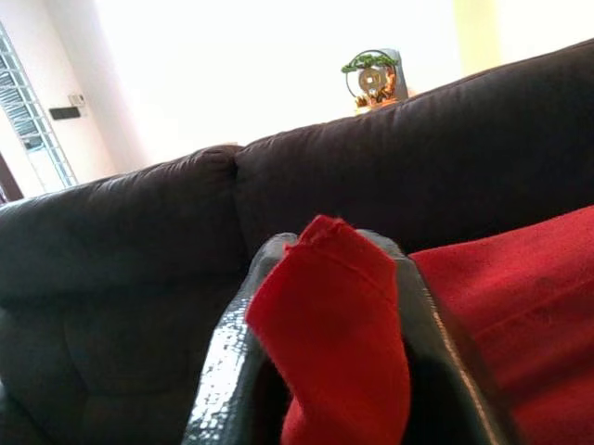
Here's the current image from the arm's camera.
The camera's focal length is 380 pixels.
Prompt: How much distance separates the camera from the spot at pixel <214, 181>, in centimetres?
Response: 60.6 cm

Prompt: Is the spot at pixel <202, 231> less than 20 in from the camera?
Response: No

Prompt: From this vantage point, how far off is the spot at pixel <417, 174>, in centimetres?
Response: 49.5 cm

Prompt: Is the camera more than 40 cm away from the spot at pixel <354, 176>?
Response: Yes

